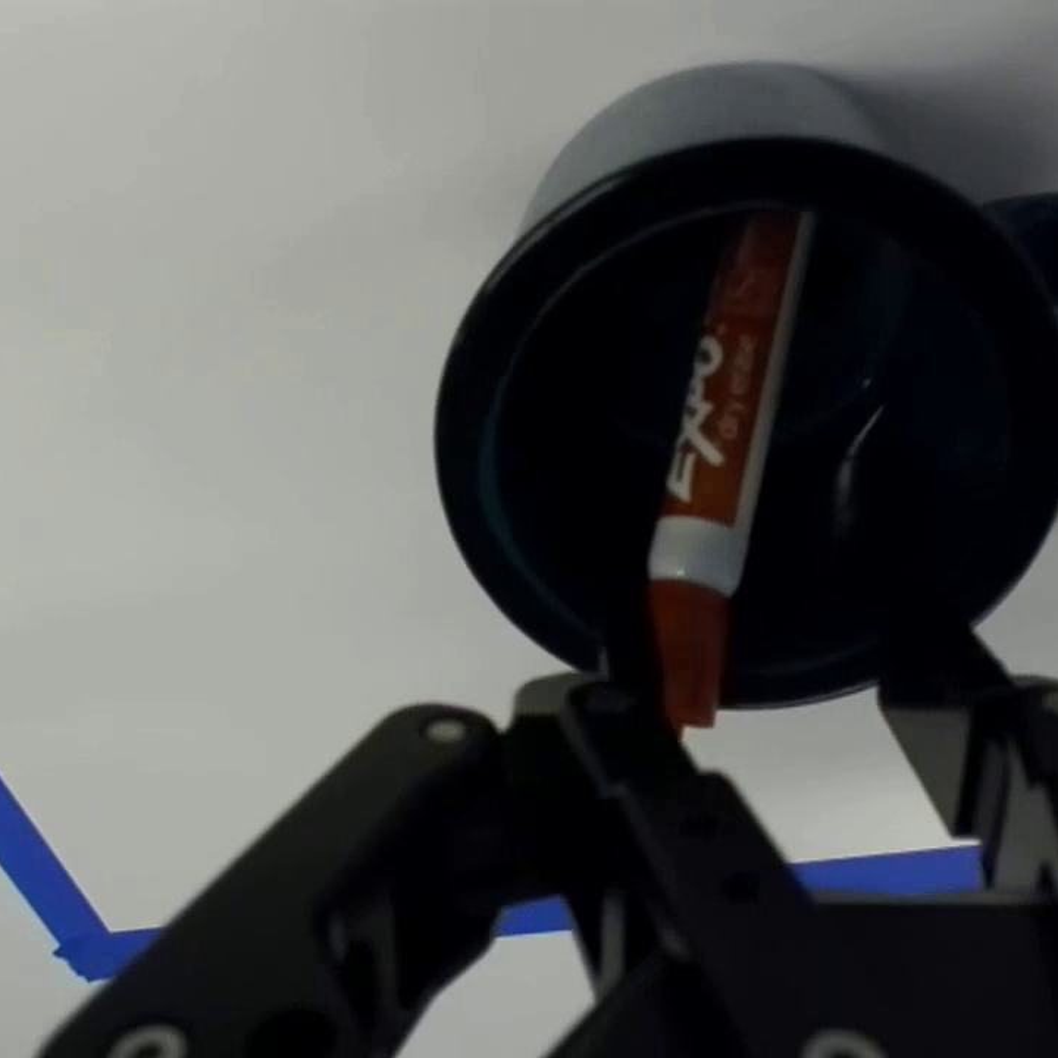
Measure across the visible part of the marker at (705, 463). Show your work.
True span ≈ 1.7 cm
Edge pixels: (671, 457), (762, 474)
Span in the image = √((762 - 671)² + (474 - 457)²) = 93 px
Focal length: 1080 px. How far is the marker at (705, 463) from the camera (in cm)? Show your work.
Distance from the camera = focal length × true span / span in the image = 1080 × 1.7 / 93 = 19.7 cm
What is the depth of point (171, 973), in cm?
8.5
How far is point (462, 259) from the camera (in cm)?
25.6
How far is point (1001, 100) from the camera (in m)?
0.23
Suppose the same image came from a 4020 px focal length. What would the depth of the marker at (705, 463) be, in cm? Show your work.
Distance from the camera = focal length × true span / span in the image = 4020 × 1.7 / 93 = 73.5 cm
